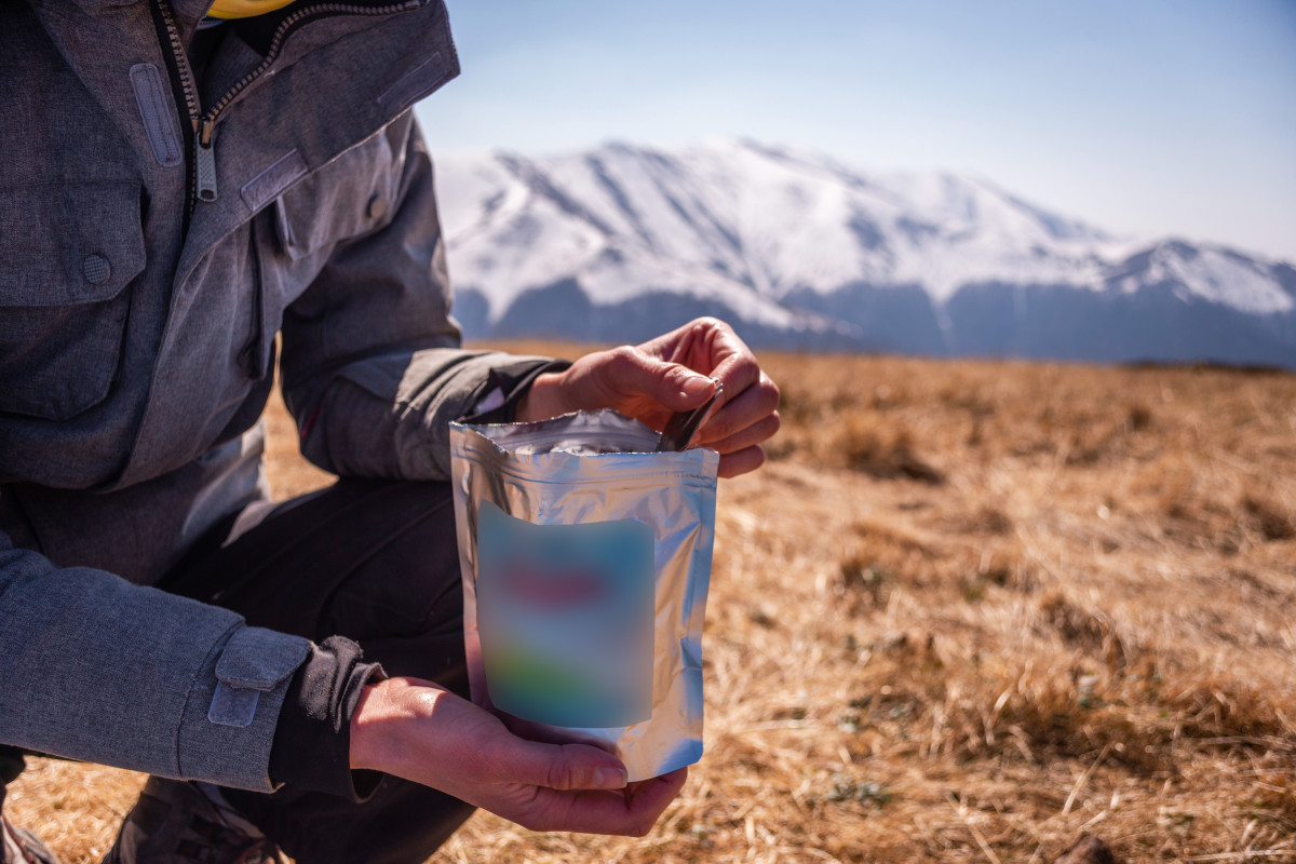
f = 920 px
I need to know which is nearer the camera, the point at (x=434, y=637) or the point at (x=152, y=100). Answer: point at (x=152, y=100)
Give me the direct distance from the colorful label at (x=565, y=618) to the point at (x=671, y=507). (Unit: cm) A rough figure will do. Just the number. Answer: 9
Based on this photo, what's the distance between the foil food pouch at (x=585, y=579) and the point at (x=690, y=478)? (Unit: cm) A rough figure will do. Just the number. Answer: 8
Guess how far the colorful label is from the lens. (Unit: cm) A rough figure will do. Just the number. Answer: 52
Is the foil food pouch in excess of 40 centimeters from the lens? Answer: yes
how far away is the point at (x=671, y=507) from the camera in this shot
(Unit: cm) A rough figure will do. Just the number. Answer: 53
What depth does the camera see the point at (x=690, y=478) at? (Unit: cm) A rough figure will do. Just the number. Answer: 53
